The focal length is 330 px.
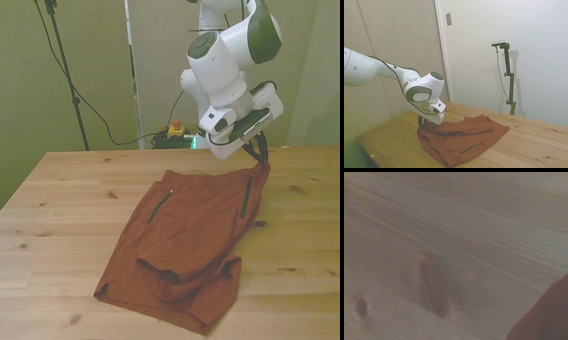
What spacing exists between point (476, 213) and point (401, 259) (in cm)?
8.2

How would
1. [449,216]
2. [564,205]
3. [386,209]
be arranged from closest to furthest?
[564,205], [449,216], [386,209]

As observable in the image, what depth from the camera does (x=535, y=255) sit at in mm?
244

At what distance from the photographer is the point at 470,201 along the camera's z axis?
0.274 meters

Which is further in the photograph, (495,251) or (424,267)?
(424,267)

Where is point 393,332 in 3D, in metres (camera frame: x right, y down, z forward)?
(-0.055, 0.067, 0.293)

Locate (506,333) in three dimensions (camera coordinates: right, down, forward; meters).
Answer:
(0.037, 0.057, 0.247)

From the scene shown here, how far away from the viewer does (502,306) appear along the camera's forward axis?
25.1 centimetres

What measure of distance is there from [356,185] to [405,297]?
131mm

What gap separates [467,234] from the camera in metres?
0.271

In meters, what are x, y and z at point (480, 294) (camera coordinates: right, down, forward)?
(0.019, 0.030, 0.260)

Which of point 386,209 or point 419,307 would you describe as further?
point 386,209

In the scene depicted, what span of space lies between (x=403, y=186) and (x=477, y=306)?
133 mm

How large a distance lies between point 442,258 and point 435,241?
17mm

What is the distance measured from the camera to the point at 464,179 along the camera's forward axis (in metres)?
0.278

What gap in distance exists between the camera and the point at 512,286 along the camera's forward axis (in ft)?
0.817

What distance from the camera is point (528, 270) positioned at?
0.803 ft

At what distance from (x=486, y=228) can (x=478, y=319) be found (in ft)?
0.235

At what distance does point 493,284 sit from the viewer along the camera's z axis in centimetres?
25.6

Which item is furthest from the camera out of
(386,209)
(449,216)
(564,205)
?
(386,209)

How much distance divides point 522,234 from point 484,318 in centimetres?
7.0

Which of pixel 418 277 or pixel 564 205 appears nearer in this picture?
pixel 564 205

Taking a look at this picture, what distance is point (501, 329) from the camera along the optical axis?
0.249m
